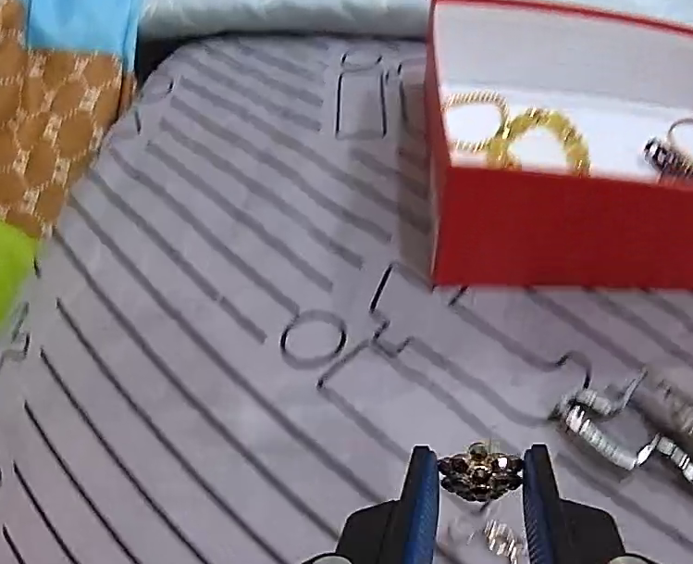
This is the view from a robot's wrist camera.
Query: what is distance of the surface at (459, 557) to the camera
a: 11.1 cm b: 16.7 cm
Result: b
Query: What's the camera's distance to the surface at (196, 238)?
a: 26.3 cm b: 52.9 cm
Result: a
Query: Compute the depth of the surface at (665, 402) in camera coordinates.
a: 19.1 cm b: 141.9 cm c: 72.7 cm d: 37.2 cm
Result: a
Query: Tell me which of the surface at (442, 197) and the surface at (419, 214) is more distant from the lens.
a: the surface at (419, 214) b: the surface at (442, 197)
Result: a
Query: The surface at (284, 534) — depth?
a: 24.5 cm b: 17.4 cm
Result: b
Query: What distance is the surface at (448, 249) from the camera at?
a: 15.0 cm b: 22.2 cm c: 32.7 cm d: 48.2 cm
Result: b
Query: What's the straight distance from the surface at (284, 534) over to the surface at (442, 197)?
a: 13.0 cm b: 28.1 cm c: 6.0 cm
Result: a
